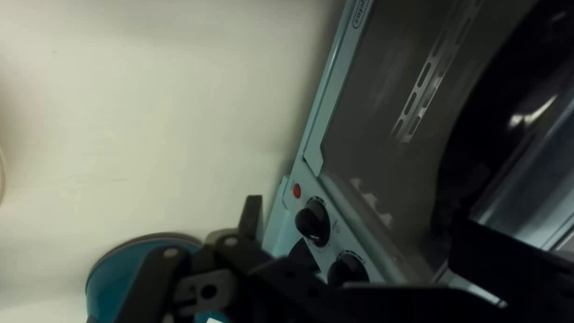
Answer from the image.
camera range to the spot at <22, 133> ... 9.2 inches
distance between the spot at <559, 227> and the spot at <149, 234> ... 12.2 inches
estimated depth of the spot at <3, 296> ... 12.0 inches
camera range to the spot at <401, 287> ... 3.8 inches
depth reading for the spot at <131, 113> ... 10.0 inches
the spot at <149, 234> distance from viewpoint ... 12.9 inches
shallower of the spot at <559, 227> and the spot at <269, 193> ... the spot at <559, 227>
